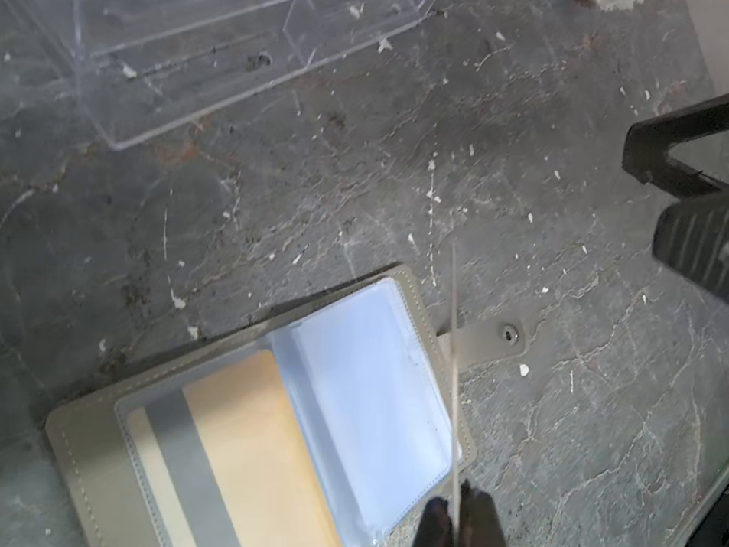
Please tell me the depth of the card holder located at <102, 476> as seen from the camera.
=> 19.9 centimetres
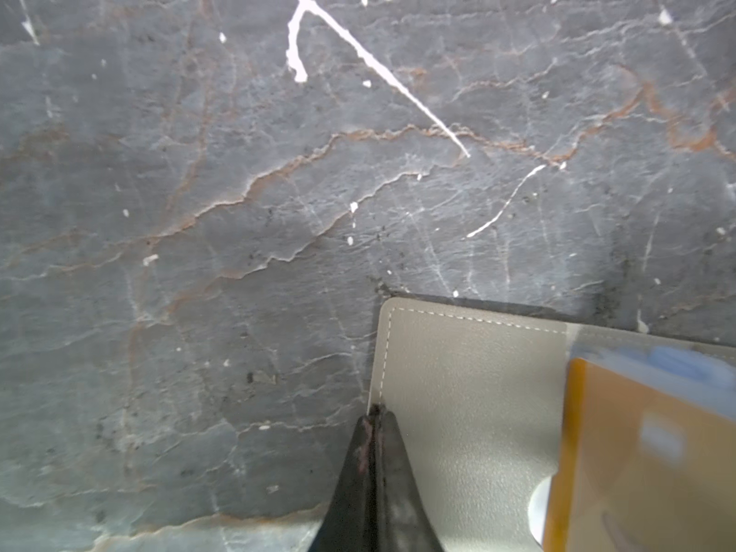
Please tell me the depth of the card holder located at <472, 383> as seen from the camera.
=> 9.8 centimetres
